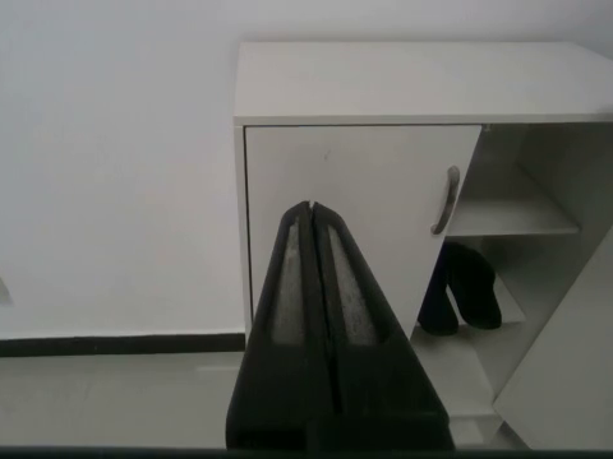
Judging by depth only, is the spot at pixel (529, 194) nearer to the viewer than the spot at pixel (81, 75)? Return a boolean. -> False
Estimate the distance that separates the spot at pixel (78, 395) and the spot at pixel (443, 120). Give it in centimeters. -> 107.0 centimetres.
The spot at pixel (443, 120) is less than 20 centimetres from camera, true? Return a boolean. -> False
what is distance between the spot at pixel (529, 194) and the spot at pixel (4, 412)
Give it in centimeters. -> 128.0 centimetres.
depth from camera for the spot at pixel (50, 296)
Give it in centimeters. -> 95.4 centimetres.
